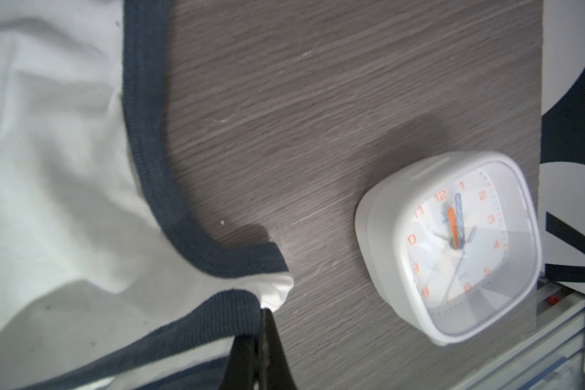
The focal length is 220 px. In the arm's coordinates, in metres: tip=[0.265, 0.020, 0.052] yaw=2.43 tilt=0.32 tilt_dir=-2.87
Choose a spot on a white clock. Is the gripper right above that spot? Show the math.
White clock: pixel (447, 226)
Going straight down, the gripper lands at: (245, 272)
Gap right in the image ≈ 0.114 m
Gap up in the image ≈ 0.024 m
Image right, in the arm's axes = (cos(yaw), sin(yaw)) = (cos(2.43), sin(2.43)) = (-0.757, 0.653)
Image up, in the arm's axes = (-sin(yaw), cos(yaw)) = (-0.653, -0.757)
Move = gap right × image right + gap up × image up = 0.114 × (-0.757, 0.653) + 0.024 × (-0.653, -0.757) = (-0.102, 0.056) m
Target = tip + move = (0.265, 0.020) + (-0.102, 0.056) = (0.163, 0.076) m
Distance to move = √((-0.102)² + 0.056²) = 0.116 m
Lined up (within 0.02 m)? 0.116 ≥ 0.02, so no
